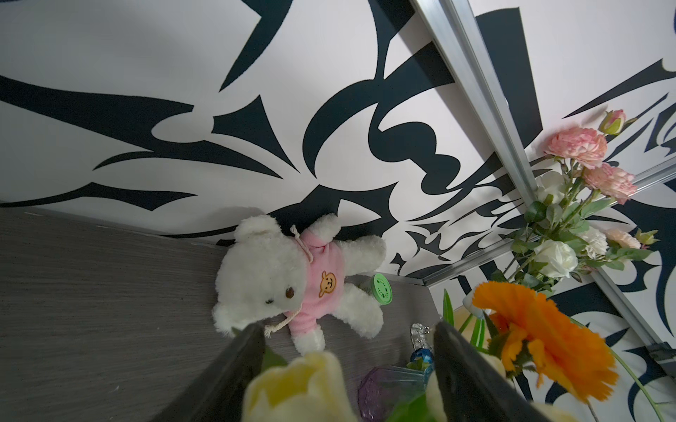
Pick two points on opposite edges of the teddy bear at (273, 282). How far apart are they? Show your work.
True span ≈ 24.1 cm
Edge pixels: (215, 280), (355, 286)
Apparent span = √((355 − 215)² + (286 − 280)²) = 140 px
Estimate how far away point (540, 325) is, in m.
0.130
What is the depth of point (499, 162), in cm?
42.8
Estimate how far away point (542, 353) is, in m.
0.126
